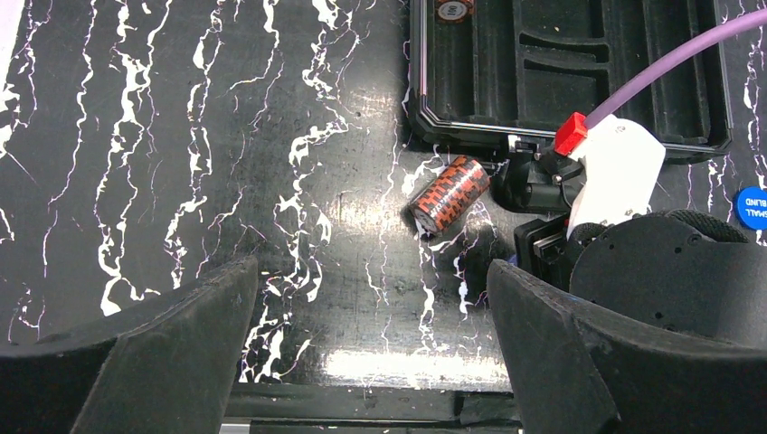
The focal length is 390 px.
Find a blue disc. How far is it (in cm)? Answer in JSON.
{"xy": [752, 196], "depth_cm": 43.2}
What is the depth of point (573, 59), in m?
0.409
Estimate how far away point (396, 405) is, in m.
0.357
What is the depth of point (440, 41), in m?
0.378
